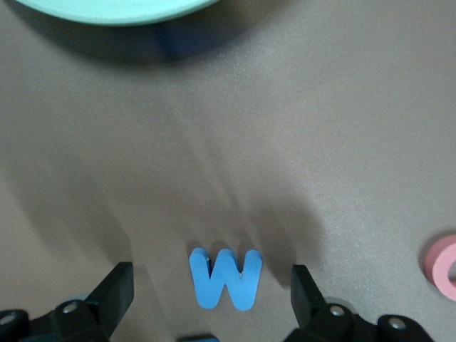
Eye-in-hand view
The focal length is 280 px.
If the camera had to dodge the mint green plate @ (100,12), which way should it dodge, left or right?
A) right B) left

A

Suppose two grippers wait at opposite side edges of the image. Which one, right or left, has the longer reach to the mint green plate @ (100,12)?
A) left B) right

B

